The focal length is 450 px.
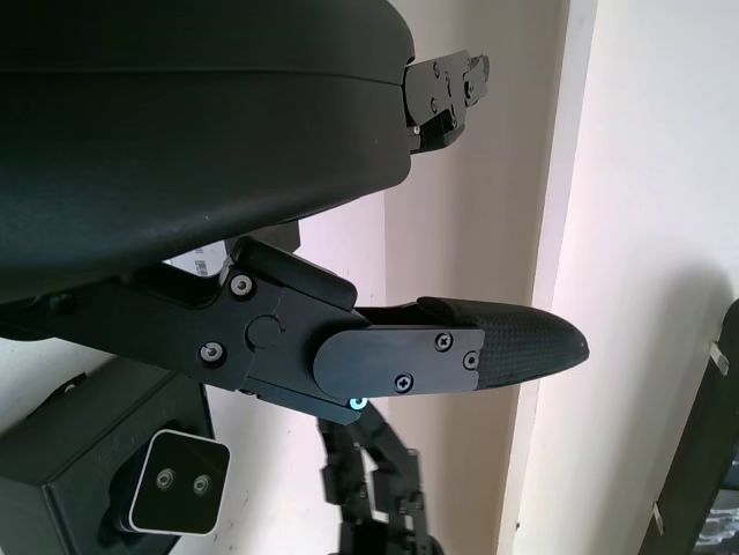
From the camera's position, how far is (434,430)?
57.1cm

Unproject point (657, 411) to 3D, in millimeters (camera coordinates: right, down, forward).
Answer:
(312, 149, 485)

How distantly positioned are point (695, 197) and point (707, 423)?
222 mm

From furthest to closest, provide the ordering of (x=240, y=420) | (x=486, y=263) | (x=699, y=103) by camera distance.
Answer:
(x=486, y=263), (x=699, y=103), (x=240, y=420)

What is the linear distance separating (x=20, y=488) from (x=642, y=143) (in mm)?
443

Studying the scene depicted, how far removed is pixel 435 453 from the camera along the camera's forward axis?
0.586 meters

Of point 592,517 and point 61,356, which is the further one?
point 592,517

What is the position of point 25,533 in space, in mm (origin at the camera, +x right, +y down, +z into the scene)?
(-100, 76, 132)

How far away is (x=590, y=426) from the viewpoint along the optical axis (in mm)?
513

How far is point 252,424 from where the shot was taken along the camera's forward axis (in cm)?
28.3

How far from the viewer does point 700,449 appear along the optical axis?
1.462 ft

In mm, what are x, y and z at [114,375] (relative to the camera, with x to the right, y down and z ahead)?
(-96, 38, 169)

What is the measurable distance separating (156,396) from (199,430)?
0.032 metres

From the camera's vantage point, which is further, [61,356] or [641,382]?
[641,382]

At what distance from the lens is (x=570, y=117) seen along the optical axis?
0.337 m

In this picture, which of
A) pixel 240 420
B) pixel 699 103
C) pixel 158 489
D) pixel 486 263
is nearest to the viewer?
pixel 158 489

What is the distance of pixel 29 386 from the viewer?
0.149m

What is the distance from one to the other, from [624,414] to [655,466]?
0.282 feet

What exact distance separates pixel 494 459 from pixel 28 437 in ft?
1.704

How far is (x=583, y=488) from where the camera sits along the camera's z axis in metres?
0.557

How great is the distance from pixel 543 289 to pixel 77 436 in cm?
36.0

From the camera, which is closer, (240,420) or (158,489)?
(158,489)

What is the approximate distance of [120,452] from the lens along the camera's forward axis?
14.7 centimetres
